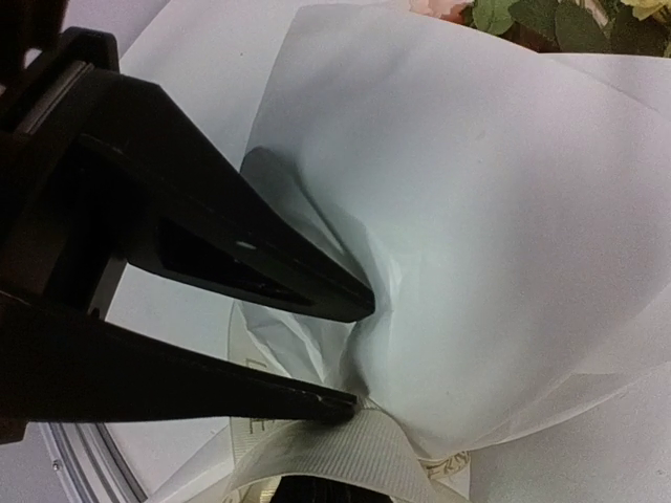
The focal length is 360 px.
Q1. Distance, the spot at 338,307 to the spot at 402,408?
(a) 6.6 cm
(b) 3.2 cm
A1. b

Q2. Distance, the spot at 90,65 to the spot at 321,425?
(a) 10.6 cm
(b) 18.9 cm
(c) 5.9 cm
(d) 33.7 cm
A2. a

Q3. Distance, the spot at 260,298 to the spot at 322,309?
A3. 1.8 cm

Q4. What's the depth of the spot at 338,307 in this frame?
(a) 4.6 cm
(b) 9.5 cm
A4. b

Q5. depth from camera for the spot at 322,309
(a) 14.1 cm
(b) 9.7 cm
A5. b

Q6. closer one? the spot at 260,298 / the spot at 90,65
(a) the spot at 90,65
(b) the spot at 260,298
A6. a

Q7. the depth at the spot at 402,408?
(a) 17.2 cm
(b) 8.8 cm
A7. b

